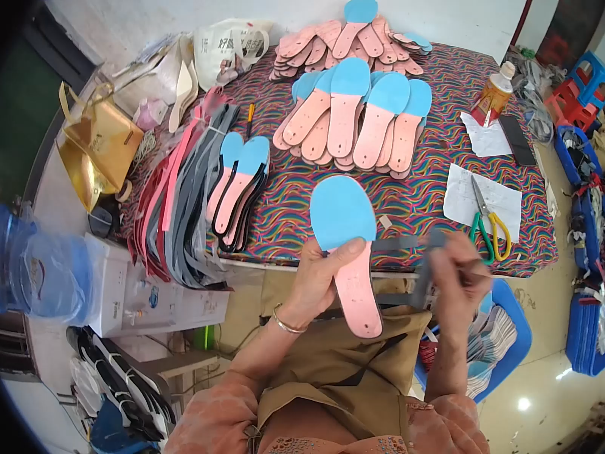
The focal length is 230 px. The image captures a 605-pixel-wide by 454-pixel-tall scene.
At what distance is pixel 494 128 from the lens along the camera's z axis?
1.341 feet

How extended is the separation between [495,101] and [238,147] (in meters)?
0.609

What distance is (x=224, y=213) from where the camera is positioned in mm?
453

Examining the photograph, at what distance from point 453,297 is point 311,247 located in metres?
0.182

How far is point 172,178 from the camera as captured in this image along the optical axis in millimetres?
513

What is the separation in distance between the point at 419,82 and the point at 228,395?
65.1cm

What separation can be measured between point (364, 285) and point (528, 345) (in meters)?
1.235

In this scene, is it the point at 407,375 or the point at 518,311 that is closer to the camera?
the point at 407,375

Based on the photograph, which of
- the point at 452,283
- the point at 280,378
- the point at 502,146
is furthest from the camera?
the point at 502,146

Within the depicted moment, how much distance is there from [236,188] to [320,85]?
0.918 feet

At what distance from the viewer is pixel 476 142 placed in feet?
1.353

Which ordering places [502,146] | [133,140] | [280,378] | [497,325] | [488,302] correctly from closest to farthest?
[280,378] < [502,146] < [133,140] < [497,325] < [488,302]

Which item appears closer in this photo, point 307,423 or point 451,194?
point 307,423

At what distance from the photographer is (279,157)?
0.513 m

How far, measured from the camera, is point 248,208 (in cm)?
46.7

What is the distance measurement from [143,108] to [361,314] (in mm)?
949

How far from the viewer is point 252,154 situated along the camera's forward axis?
0.469 m

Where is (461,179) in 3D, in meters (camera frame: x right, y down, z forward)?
(0.337, -0.102, 0.405)

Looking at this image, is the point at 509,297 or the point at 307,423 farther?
the point at 509,297

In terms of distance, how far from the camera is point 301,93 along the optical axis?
462 millimetres

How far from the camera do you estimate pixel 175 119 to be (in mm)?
621

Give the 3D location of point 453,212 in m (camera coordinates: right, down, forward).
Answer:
(0.298, -0.028, 0.393)

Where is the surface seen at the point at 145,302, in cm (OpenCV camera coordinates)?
(-54.6, 25.8, 63.6)
